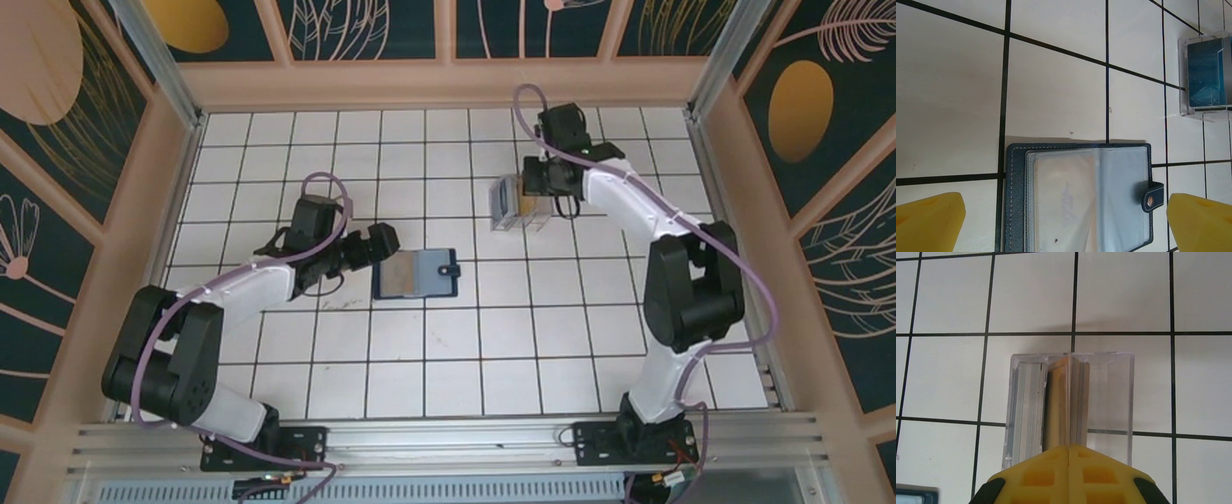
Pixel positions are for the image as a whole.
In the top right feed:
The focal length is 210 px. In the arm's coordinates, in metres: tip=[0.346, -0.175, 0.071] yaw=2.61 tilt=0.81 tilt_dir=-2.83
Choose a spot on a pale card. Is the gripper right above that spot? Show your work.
Pale card: at (1061, 202)
Where the gripper would land: (1018, 186)
Offset right in the picture ≈ 0.032 m
Offset up in the picture ≈ -0.013 m
Picture right, in the arm's axes = (cos(yaw), sin(yaw)) = (cos(2.61), sin(2.61)) = (-0.862, 0.507)
Picture up, in the arm's axes = (-sin(yaw), cos(yaw)) = (-0.507, -0.862)
Move = offset right · picture right + offset up · picture up = 0.032 · (-0.862, 0.507) + (-0.013) · (-0.507, -0.862) = (-0.021, 0.027) m
Goal = tip + move = (0.346, -0.175) + (-0.021, 0.027) = (0.325, -0.148) m
Distance to move = √((-0.021)² + 0.027²) = 0.034 m
Lined up (within 0.02 m)? 0.034 ≥ 0.02, so no
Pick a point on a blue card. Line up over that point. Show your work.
Blue card: at (1206, 70)
Where the gripper would land: (1018, 186)
Offset right in the picture ≈ 0.239 m
Offset up in the picture ≈ 0.126 m
Picture right, in the arm's axes = (cos(yaw), sin(yaw)) = (cos(2.61), sin(2.61)) = (-0.862, 0.507)
Picture up, in the arm's axes = (-sin(yaw), cos(yaw)) = (-0.507, -0.862)
Move = offset right · picture right + offset up · picture up = 0.239 · (-0.862, 0.507) + 0.126 · (-0.507, -0.862) = (-0.270, 0.013) m
Goal = tip + move = (0.346, -0.175) + (-0.270, 0.013) = (0.076, -0.162) m
Distance to move = √((-0.270)² + 0.013²) = 0.270 m
Lined up before moving (within 0.02 m)? 0.270 ≥ 0.02, so no
